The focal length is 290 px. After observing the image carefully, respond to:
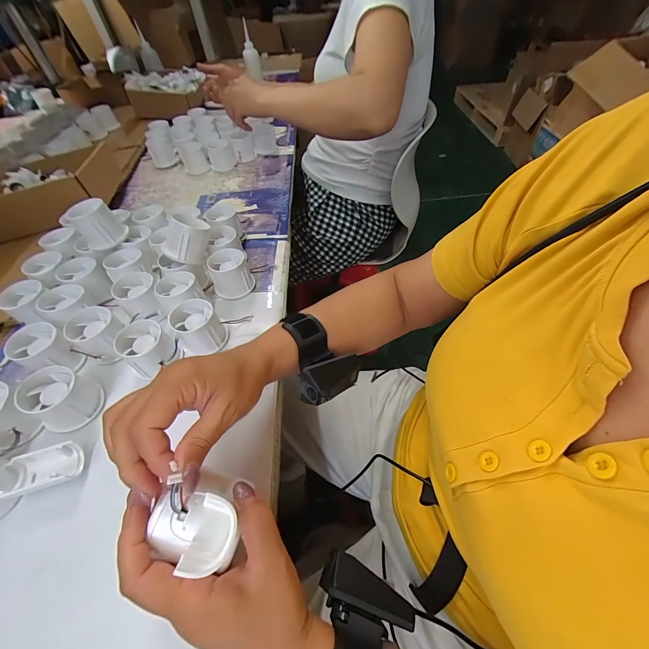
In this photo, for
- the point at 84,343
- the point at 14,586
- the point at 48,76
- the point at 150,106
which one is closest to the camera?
the point at 14,586

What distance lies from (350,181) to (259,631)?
30.03 inches

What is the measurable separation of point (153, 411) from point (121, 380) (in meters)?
0.22

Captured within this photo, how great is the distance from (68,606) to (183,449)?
0.20m

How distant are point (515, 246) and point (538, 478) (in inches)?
6.03

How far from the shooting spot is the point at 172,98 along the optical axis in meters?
0.85

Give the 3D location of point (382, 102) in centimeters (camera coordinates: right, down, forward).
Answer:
(8.8, -33.6, 44.7)

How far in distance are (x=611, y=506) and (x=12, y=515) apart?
0.45 meters

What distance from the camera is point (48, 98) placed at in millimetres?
988

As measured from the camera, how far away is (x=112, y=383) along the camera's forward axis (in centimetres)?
35.4

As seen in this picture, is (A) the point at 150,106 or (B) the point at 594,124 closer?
(B) the point at 594,124

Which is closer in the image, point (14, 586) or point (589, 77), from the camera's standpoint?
point (14, 586)

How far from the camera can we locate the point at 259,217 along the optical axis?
1.819 ft

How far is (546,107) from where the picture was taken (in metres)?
1.81

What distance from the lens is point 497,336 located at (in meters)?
0.21

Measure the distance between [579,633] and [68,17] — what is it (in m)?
2.13

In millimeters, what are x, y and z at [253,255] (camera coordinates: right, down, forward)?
(-117, -114, 485)

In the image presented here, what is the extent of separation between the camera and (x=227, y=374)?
22.0 cm

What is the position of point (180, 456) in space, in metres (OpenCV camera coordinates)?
(-0.090, 0.082, 0.184)

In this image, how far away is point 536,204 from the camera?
0.20 meters

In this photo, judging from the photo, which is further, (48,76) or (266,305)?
(48,76)

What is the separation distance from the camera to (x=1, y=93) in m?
0.99

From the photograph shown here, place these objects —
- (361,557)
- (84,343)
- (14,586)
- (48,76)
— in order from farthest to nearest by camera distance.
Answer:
(48,76) → (361,557) → (84,343) → (14,586)
